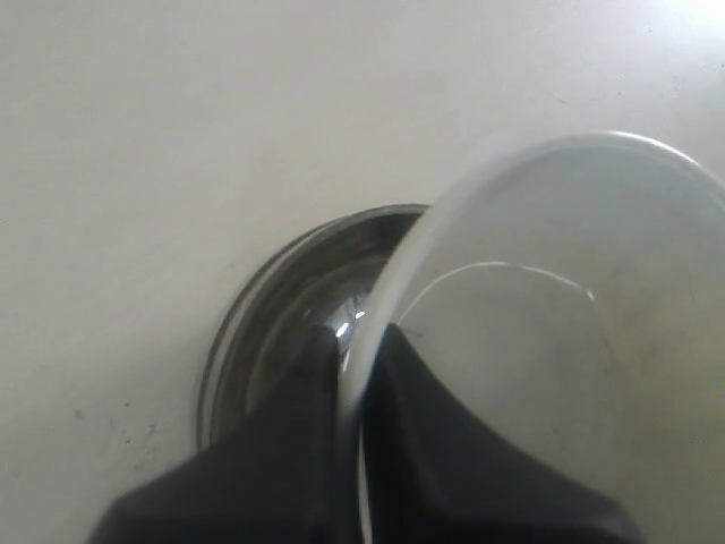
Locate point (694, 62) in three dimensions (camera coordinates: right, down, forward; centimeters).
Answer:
(22.3, -12.2, 37.5)

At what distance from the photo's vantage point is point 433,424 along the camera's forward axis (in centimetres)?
8.1

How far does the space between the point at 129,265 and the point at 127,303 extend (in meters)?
0.01

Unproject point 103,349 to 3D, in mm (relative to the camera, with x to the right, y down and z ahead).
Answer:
(-101, 41, 221)

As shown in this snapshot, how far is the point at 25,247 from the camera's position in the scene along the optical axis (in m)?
0.22

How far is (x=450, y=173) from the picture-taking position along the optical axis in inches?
11.47

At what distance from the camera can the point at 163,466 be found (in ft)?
0.73

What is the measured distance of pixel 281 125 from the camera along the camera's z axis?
0.26 meters

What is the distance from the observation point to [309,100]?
0.881 ft

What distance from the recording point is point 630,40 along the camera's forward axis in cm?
35.5

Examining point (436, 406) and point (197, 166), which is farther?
point (197, 166)

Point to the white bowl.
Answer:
[544, 329]

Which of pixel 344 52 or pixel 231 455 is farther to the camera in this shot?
pixel 344 52

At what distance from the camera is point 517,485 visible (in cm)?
6.5

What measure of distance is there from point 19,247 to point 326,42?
16.4 centimetres

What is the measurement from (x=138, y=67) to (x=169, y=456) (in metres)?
0.16

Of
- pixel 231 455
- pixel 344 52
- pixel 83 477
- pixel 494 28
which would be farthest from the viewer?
pixel 494 28

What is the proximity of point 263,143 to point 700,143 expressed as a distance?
0.29m
